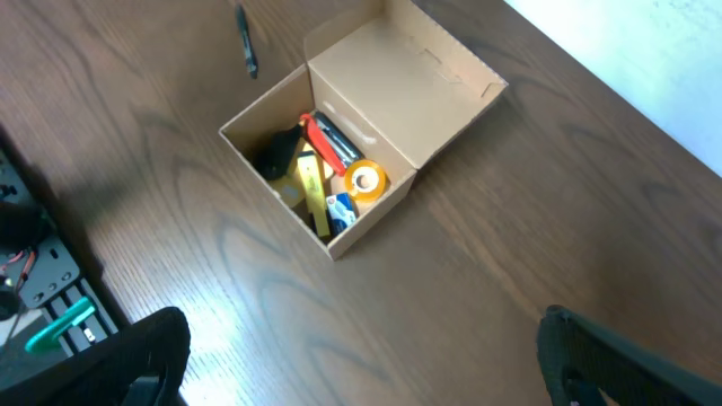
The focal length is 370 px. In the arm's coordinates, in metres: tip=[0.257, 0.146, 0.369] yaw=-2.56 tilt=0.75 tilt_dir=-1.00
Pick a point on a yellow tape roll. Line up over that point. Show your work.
Yellow tape roll: pixel (364, 179)
Spot straight below the gripper: (355, 327)
Gap right in the image: about 0.011 m
Gap up in the image: about 0.190 m
Image right, in the arm's axes = (cos(yaw), sin(yaw)) = (cos(-2.56), sin(-2.56)) = (-0.836, -0.549)
Image up, in the arm's axes = (-sin(yaw), cos(yaw)) = (0.549, -0.836)
Move = gap right * image right + gap up * image up = 0.011 * (-0.836, -0.549) + 0.190 * (0.549, -0.836) = (0.095, -0.165) m
Goal = tip + move = (0.257, 0.146) + (0.095, -0.165) = (0.352, -0.019) m
Length of the move = sqrt(0.095^2 + (-0.165)^2) = 0.190 m
Lined up before moving (within 0.02 m)? 0.190 >= 0.02, so no
